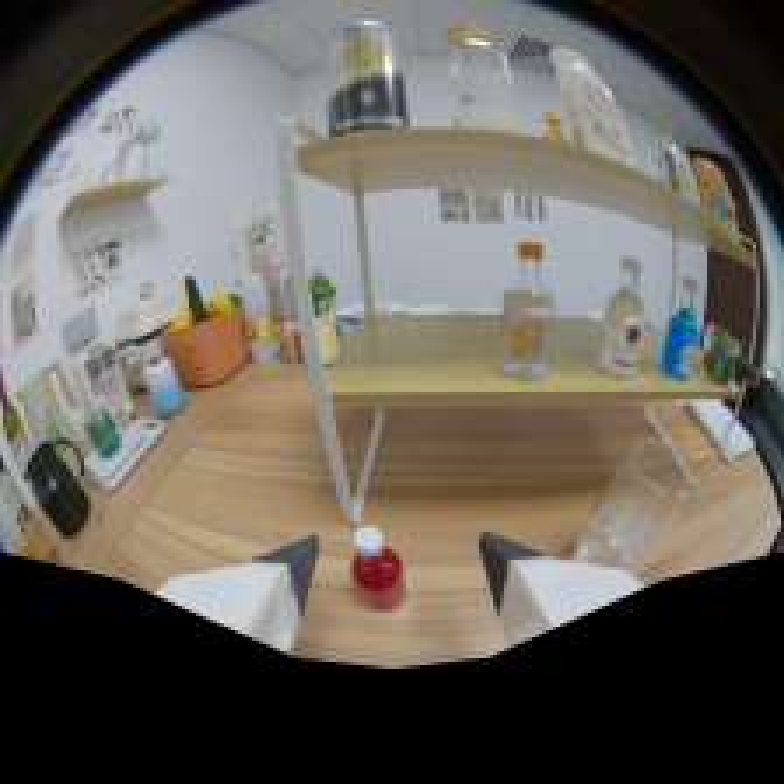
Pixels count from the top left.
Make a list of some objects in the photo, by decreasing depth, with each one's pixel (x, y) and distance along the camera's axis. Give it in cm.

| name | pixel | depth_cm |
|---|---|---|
| orange basket | [211, 351] | 56.4 |
| blue bottle | [162, 383] | 47.6 |
| two-tier wooden shelf | [400, 358] | 25.6 |
| clear glass liquor bottle | [526, 323] | 18.5 |
| small red bottle | [379, 582] | 18.0 |
| clear glass liquor bottle | [624, 313] | 17.4 |

